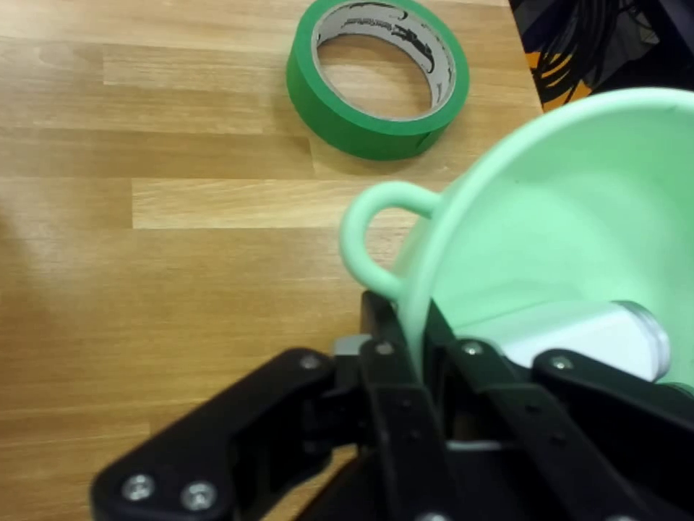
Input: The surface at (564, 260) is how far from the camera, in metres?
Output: 0.207 metres or so.
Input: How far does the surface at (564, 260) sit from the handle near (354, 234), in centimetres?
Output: Roughly 9.1 centimetres.
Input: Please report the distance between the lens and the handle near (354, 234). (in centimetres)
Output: Somewhere near 16.3 centimetres.
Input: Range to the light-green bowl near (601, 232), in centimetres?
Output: Approximately 20.7 centimetres.
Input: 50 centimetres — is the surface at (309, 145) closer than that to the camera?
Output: Yep
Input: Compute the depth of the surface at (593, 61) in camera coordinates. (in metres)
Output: It's about 0.535 metres away.
